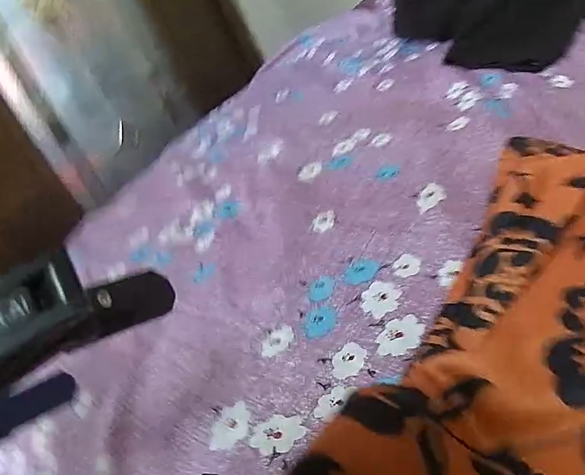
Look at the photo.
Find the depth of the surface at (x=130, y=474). 198 millimetres
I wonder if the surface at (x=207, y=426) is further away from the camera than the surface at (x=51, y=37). no
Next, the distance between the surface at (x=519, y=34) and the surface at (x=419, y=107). 152 millimetres
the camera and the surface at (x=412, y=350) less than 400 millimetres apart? yes
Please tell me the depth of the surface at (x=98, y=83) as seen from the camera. 854 millimetres
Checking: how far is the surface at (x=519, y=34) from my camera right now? 414 millimetres
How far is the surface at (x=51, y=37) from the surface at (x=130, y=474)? 852 millimetres
